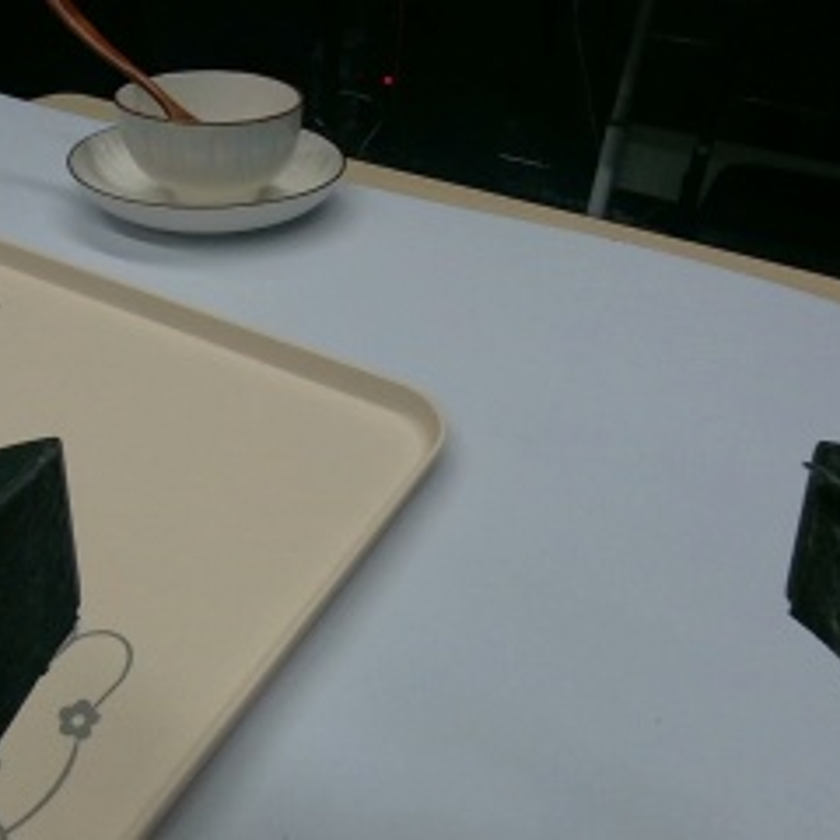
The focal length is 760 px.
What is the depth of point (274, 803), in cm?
20.1
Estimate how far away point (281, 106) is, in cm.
49.1
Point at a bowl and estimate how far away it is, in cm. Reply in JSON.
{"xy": [211, 159], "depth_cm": 44.4}
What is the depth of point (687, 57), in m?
1.503
